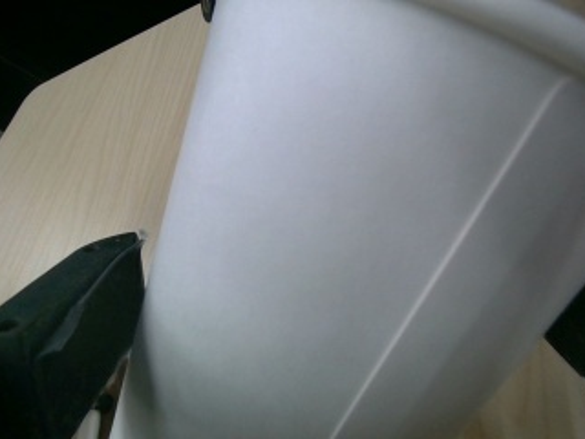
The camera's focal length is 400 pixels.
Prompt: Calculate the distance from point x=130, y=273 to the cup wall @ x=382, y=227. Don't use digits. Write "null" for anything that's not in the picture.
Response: Fifty-one millimetres.

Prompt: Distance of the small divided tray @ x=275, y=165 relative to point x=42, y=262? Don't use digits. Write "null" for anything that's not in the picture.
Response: null

